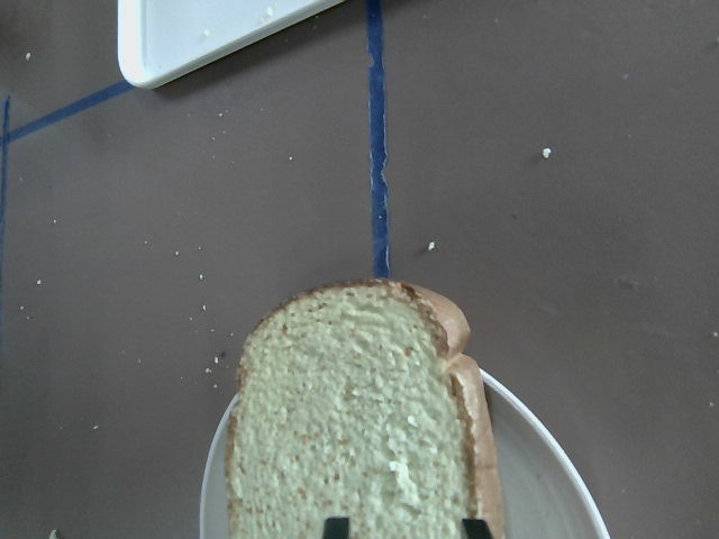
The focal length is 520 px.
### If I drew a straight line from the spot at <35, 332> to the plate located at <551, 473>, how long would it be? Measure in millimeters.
415 millimeters

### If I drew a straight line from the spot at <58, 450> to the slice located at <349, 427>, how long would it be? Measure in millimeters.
311 millimeters

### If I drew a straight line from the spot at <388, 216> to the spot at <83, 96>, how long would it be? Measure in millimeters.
301 millimeters

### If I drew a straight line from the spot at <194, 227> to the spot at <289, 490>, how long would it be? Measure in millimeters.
180 millimeters

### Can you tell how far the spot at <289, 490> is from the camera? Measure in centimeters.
22.3 centimeters

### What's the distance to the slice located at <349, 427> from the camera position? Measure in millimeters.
207 millimeters

